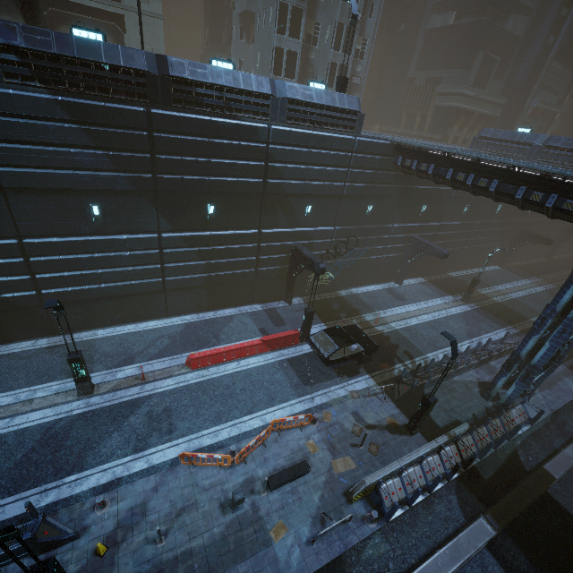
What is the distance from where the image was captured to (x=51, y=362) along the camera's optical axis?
14.9 metres

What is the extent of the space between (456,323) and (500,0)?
40.1m

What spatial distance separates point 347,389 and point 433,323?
439 inches

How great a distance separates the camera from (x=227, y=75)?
14227 millimetres

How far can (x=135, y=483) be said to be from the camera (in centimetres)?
1079

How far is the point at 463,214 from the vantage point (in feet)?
91.0

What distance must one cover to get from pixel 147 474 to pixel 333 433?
804 cm

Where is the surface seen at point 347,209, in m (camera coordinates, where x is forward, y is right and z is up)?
(21.16, 4.53, 5.65)

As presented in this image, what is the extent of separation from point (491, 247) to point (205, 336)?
1317 inches

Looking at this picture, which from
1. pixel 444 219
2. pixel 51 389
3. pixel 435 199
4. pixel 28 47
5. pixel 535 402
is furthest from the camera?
pixel 444 219

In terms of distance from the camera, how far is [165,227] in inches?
632

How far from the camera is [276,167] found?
16875 millimetres

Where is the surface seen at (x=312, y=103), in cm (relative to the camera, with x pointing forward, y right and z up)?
(1633, 145, 1043)

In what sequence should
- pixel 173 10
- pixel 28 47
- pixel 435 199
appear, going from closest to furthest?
pixel 28 47 → pixel 435 199 → pixel 173 10

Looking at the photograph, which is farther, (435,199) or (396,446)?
(435,199)

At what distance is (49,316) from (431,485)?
2065 centimetres

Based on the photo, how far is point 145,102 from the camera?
13.7 meters

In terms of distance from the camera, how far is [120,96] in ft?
41.2

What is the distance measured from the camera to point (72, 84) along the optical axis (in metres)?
11.9

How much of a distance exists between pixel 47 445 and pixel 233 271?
12308 millimetres

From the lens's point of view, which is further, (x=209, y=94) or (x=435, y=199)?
(x=435, y=199)

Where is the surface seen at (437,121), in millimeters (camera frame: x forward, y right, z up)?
(40500, 21326, 23351)

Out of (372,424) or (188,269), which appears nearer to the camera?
(372,424)
